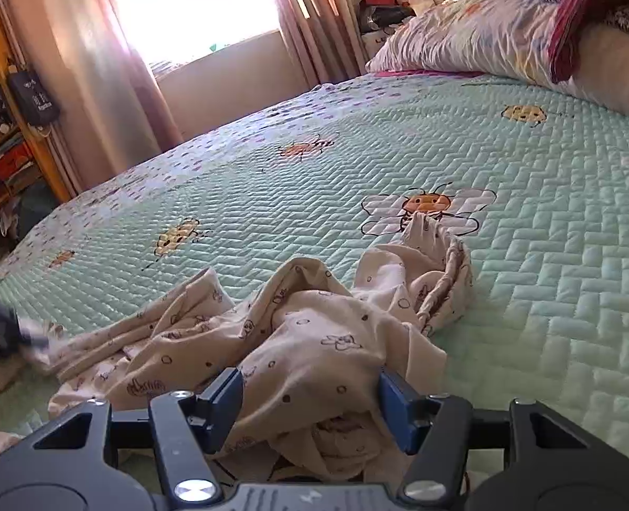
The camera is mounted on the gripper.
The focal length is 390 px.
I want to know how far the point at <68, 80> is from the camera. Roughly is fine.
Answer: about 190 centimetres
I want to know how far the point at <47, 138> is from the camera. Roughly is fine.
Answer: about 193 centimetres
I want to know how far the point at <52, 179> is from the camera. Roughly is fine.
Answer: about 195 centimetres
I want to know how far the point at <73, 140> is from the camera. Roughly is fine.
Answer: about 205 centimetres
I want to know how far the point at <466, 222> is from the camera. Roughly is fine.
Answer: about 33 centimetres
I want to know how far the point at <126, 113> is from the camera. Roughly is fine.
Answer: about 211 centimetres
